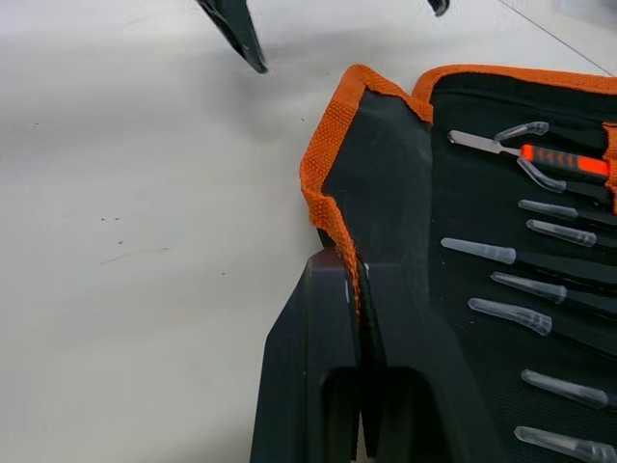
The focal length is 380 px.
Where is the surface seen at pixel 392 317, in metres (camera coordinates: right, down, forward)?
(0.015, 0.015, 0.065)

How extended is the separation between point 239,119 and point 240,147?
0.064ft

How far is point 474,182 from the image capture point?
168 mm

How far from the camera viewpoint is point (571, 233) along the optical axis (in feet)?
0.509

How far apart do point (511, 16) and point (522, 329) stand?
0.294 metres

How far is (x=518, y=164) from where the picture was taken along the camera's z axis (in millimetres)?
179

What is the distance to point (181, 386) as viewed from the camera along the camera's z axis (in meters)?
0.112

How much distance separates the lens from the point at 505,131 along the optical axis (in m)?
0.188

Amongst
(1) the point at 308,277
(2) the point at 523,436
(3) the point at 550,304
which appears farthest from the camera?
(3) the point at 550,304

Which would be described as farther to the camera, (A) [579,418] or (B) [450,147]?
(B) [450,147]

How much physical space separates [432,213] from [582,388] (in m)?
0.075

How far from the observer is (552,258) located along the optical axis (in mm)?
146

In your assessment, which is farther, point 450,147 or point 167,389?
point 450,147

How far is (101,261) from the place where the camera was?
13.4 centimetres

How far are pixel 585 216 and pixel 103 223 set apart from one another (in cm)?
19.8

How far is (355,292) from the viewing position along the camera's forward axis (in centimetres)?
7.3

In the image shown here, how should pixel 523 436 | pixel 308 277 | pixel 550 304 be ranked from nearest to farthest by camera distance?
pixel 308 277 < pixel 523 436 < pixel 550 304

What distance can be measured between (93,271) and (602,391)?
0.173 metres

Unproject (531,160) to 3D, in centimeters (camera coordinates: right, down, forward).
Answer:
(10.6, -3.2, 17.7)

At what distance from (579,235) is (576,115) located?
0.259 ft

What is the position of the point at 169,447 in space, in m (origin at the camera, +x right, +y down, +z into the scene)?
(-0.038, 0.060, 0.102)

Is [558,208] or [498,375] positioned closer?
[498,375]

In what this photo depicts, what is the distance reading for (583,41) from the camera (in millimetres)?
298
